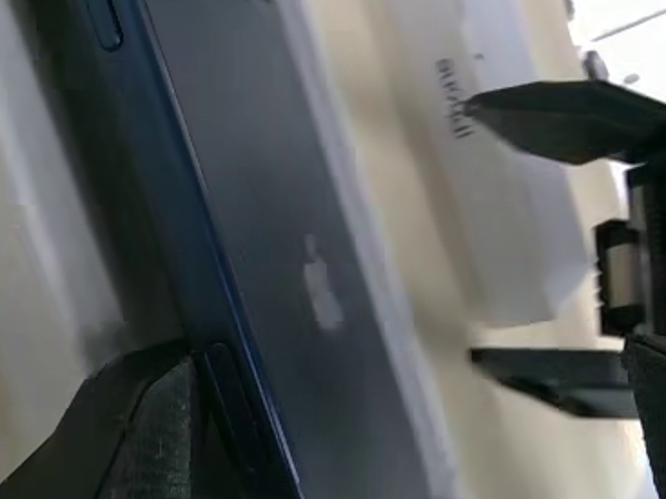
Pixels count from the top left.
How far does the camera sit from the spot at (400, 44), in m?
That's 0.314 m.
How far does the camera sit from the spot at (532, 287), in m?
That's 0.303 m.
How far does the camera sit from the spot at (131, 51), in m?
That's 0.096 m.
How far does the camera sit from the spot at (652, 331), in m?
That's 0.193 m.
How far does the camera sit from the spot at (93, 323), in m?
That's 0.107 m.
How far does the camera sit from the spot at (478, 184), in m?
That's 0.310 m.
